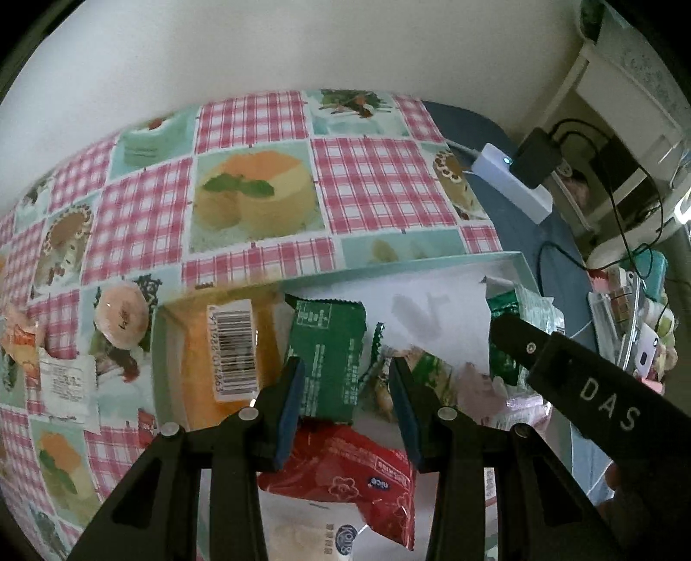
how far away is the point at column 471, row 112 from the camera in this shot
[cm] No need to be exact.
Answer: 34 centimetres
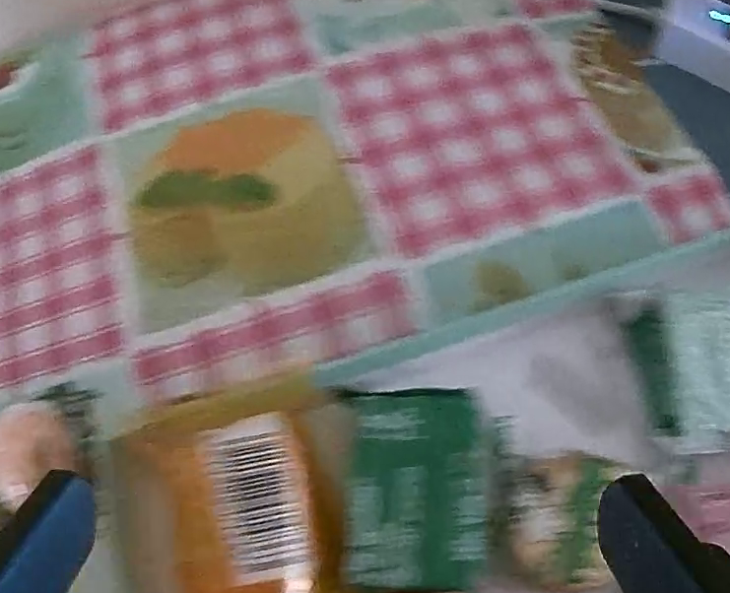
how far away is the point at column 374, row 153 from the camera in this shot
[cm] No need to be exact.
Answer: 29 centimetres
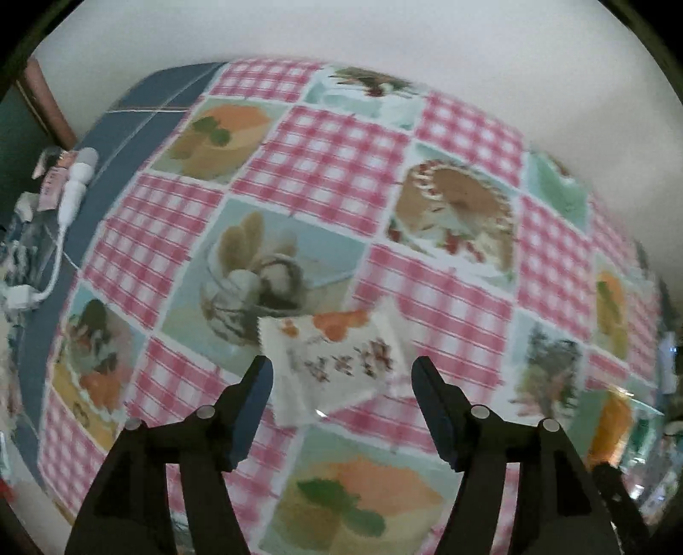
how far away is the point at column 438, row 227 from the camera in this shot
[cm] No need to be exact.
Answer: 19 centimetres
